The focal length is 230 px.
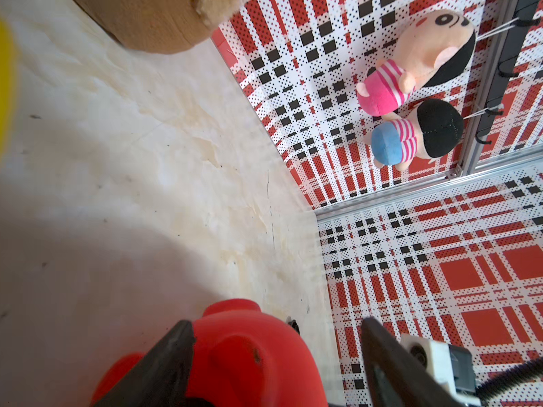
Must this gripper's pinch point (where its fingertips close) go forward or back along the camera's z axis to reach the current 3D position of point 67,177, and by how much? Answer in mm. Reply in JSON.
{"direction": "forward", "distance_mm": 30}

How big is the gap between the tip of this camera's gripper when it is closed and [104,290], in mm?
100

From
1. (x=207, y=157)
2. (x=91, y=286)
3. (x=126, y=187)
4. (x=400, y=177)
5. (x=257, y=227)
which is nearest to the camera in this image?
(x=91, y=286)

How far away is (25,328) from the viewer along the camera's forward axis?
9.8cm

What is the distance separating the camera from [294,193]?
57.2 centimetres

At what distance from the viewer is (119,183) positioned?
0.499ft

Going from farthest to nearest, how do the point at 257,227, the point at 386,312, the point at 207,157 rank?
the point at 386,312 > the point at 257,227 > the point at 207,157

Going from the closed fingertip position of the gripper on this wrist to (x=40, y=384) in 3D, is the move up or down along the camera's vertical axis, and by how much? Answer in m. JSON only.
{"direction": "down", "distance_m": 0.021}

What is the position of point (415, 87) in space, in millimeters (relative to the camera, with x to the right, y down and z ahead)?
(244, -184, 380)

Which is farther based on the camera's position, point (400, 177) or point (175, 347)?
point (400, 177)

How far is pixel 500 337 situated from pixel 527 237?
0.806 feet

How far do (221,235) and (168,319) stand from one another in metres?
0.095

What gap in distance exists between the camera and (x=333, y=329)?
1.861 feet

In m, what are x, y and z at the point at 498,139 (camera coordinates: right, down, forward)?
(0.601, -0.159, 0.591)

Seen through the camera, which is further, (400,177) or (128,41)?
(400,177)

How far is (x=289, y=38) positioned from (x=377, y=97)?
193 millimetres

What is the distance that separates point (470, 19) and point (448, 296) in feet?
1.852

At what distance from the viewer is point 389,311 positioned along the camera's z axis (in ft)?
2.028

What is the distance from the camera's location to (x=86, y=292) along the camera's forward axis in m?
0.120

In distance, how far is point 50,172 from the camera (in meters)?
0.119

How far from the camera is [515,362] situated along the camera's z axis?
475mm

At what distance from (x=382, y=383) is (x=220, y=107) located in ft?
1.057

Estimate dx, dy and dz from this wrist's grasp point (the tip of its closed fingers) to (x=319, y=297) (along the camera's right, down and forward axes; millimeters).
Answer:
(110, 155, 436)

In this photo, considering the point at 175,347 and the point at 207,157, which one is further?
the point at 207,157

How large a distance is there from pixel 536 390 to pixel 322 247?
1.750 feet

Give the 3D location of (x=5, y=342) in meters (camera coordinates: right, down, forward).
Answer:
(-0.104, 0.051, 0.092)

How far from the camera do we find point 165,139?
0.661 ft
